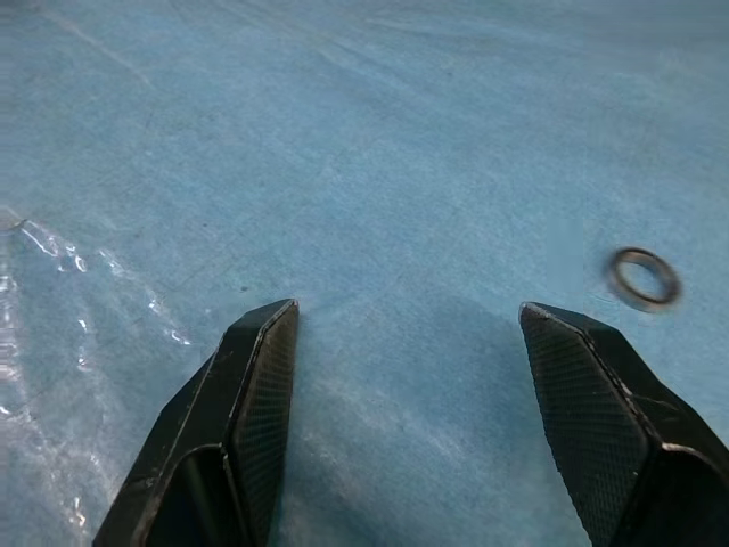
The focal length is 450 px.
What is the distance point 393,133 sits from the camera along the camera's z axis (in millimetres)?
167

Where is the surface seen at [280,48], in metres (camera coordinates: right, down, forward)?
(-0.033, -0.098, 0.191)

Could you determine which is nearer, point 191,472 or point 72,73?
point 191,472

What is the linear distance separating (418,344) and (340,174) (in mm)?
66

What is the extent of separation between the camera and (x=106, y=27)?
18.2 centimetres

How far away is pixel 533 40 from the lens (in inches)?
9.20

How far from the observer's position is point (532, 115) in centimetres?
18.9

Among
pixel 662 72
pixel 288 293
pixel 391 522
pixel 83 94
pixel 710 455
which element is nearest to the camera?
pixel 710 455

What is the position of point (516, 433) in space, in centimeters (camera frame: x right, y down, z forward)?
(3.6, 3.5, 10.2)

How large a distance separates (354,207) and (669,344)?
3.82 inches

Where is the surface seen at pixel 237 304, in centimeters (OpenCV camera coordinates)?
(-3.0, 0.7, 11.4)

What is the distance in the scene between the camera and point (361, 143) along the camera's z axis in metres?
0.161

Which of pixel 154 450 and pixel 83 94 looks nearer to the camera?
pixel 154 450

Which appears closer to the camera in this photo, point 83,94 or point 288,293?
point 288,293

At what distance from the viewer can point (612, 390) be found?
2.66 inches

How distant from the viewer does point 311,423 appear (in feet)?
0.321

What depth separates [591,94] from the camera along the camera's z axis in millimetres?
209

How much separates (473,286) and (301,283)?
0.048 meters

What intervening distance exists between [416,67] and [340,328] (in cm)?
13.8

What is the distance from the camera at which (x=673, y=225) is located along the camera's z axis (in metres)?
0.156

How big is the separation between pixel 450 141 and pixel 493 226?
0.043 metres

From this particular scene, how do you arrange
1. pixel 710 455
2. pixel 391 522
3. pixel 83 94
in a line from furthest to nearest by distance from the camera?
pixel 83 94
pixel 391 522
pixel 710 455

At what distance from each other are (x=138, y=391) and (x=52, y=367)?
0.81 inches
